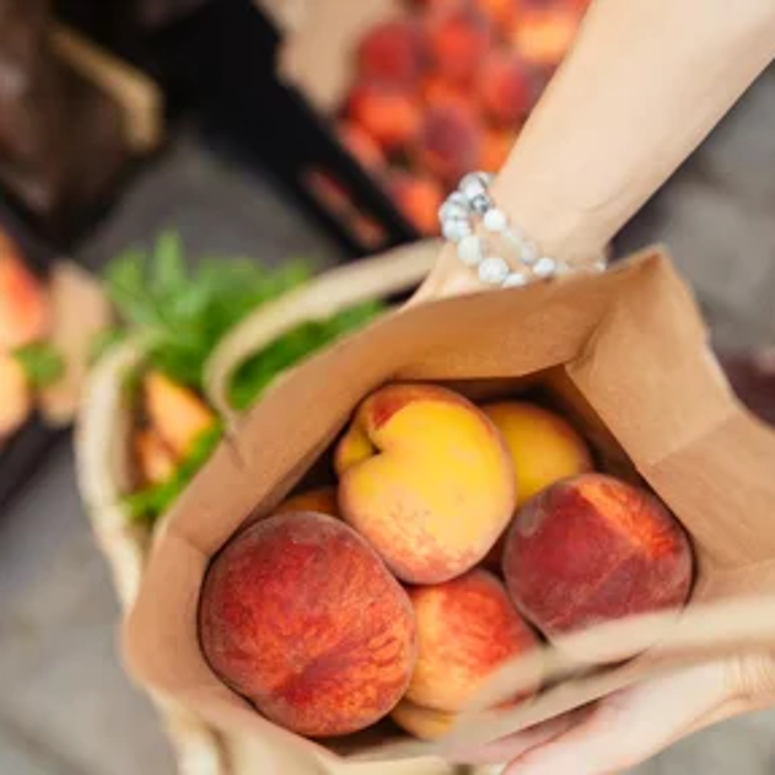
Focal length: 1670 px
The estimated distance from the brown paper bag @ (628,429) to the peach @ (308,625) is 134 mm.
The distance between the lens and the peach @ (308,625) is 582 mm.
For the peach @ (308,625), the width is 81 mm.
